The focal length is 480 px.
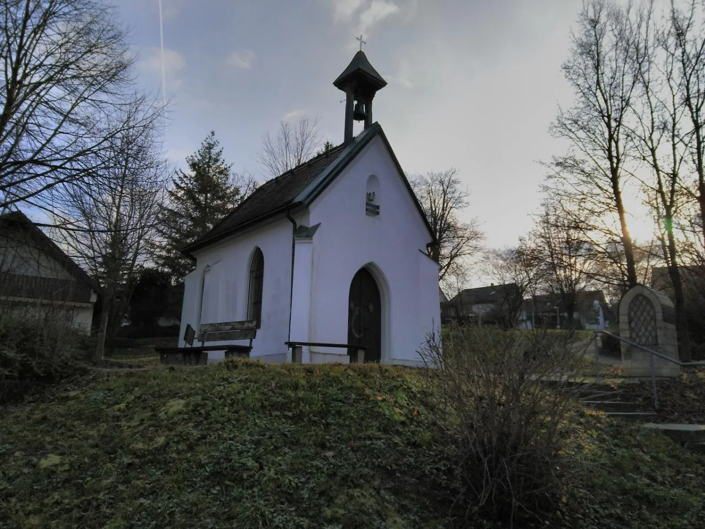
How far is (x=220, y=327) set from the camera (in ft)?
41.6

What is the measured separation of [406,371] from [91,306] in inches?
727

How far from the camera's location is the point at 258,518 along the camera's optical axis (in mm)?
4445

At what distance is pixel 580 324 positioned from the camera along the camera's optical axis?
42.9 meters

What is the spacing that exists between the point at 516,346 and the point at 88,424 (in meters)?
5.56

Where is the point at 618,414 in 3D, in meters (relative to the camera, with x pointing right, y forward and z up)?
(5.34, 9.70, -3.01)

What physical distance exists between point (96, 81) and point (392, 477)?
11.6 m

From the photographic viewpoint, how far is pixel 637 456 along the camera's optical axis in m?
7.30

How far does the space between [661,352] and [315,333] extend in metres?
9.24

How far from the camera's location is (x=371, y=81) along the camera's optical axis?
639 inches

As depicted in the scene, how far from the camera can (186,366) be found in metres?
9.74

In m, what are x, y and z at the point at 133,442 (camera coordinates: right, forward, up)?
(-2.61, 5.75, -2.12)

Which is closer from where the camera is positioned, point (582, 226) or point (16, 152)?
point (16, 152)

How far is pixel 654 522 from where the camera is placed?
557 cm

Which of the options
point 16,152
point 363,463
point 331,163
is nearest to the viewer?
point 363,463

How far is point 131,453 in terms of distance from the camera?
551 cm

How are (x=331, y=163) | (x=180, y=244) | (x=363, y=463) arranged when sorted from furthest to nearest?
(x=180, y=244), (x=331, y=163), (x=363, y=463)

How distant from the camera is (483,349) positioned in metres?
5.24

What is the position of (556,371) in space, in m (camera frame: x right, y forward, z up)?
(2.13, 5.05, -1.11)

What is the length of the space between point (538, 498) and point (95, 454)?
194 inches

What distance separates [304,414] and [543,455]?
10.4ft

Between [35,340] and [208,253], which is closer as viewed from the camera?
[35,340]
